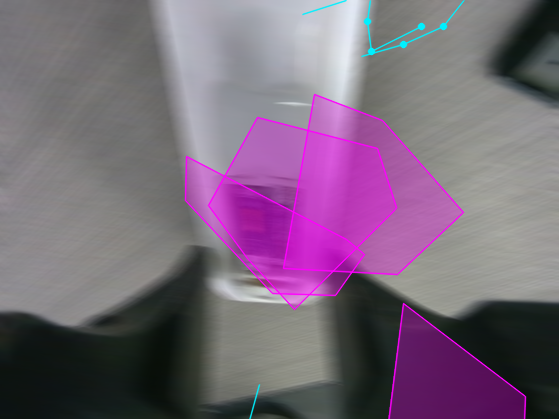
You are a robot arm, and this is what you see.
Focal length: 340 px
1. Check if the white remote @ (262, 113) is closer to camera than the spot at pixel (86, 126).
yep
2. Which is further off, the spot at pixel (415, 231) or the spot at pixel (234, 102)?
spot at pixel (415, 231)
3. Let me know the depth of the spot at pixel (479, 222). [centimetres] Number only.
13.3
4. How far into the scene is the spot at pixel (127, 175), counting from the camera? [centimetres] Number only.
13.6
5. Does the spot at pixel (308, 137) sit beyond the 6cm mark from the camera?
yep
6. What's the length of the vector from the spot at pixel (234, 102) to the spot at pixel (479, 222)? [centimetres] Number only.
10.4
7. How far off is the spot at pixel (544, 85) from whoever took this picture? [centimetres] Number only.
8.8
